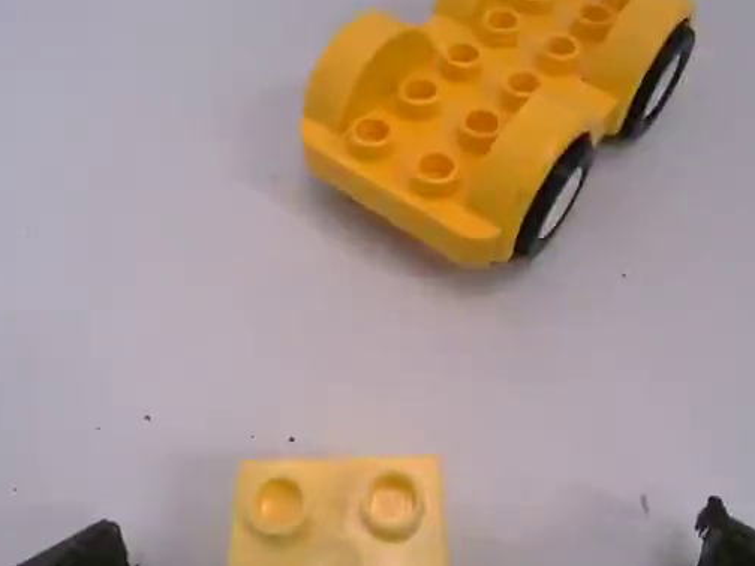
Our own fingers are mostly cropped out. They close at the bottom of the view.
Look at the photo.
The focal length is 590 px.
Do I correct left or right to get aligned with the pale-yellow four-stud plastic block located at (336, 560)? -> Should be left.
